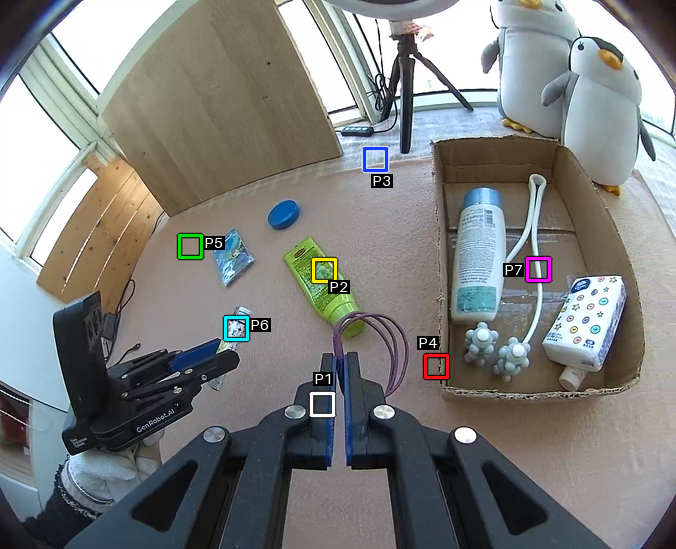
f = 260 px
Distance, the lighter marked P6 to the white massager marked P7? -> It's about 27.0 centimetres.
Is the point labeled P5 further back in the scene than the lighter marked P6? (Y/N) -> Y.
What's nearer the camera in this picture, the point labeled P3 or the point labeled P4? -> the point labeled P4
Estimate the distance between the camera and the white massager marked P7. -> 18.4 centimetres.
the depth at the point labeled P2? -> That's 28.1 centimetres.
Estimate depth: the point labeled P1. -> Looks like 8.4 centimetres.
